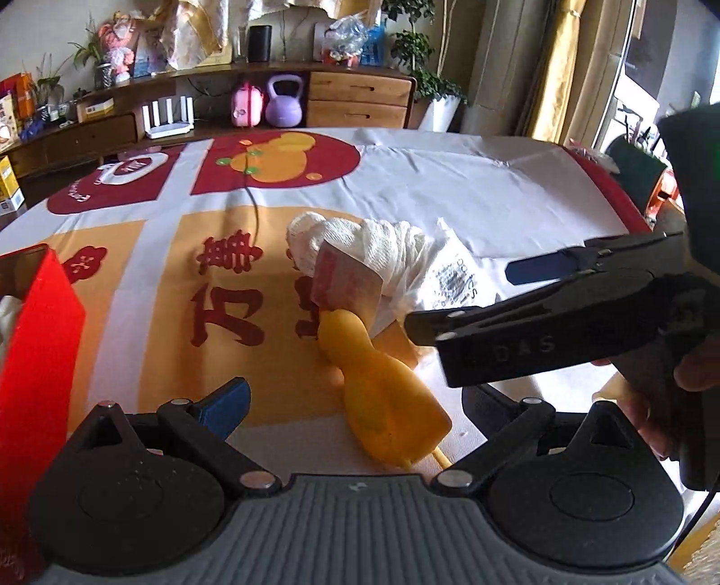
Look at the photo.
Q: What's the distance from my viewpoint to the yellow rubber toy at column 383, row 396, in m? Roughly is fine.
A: 0.15m
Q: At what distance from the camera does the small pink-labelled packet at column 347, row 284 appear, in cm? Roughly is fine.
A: 19cm
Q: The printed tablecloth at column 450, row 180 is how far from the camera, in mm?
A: 416mm
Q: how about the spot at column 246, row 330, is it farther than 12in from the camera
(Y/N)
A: N
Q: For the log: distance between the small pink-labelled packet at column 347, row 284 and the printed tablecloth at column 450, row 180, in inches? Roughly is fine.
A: 12in
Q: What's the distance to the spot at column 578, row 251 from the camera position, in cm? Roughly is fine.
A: 17cm
